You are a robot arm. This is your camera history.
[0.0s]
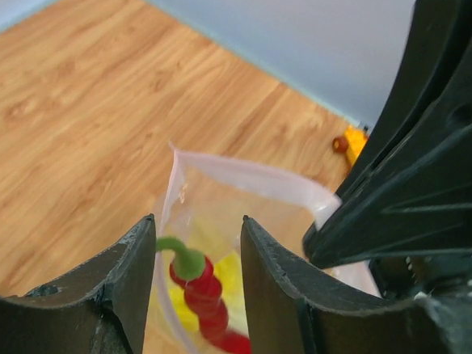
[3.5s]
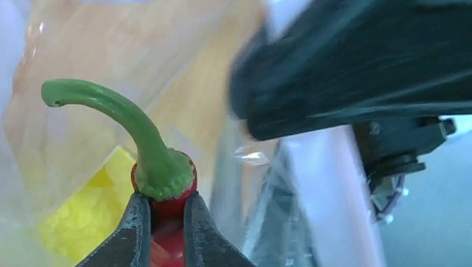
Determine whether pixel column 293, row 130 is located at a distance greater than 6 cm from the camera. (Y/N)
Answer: Y
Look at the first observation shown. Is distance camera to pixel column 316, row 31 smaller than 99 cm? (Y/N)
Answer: Y
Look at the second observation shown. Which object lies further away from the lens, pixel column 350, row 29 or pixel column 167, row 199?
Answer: pixel column 167, row 199
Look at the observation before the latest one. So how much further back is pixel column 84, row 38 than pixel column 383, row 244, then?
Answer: 45.8 cm
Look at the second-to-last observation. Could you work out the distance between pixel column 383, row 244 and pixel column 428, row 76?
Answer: 7.1 cm
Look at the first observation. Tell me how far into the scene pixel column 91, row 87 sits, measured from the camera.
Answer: 56.5 cm
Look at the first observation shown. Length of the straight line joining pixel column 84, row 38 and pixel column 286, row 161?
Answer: 42.7 cm
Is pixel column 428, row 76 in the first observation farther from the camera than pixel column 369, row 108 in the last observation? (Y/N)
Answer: Y
